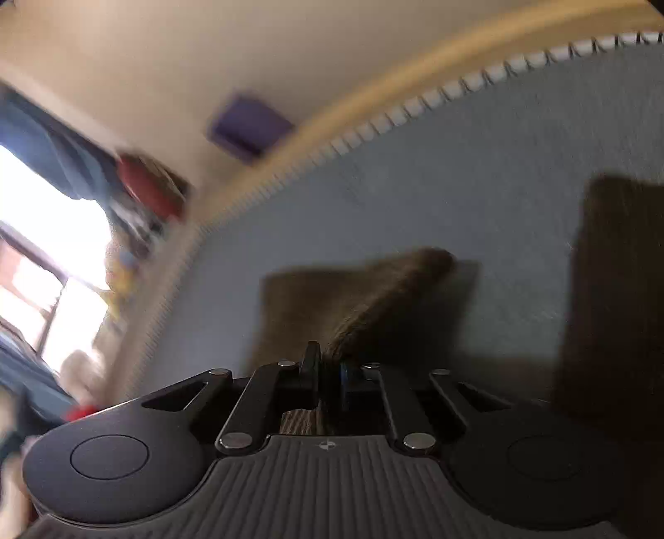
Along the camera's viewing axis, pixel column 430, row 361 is 23.9 cm out.
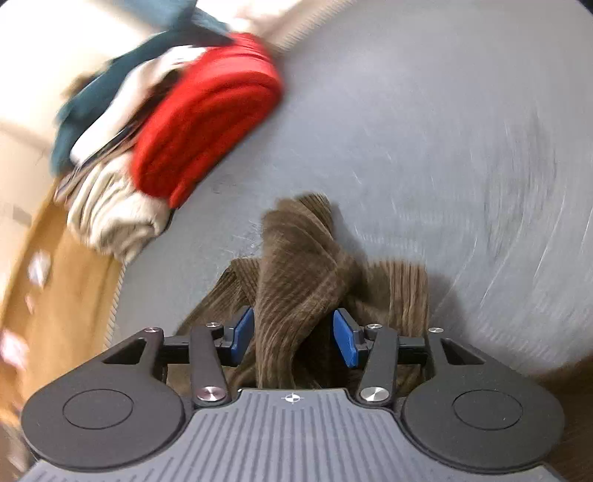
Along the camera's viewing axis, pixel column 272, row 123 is 71.5 cm out.
